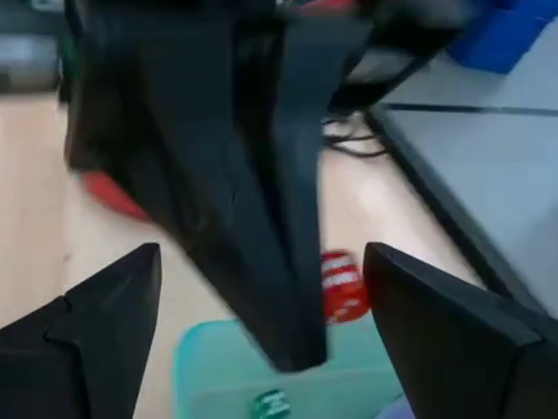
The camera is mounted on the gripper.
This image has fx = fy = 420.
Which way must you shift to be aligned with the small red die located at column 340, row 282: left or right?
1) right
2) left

1

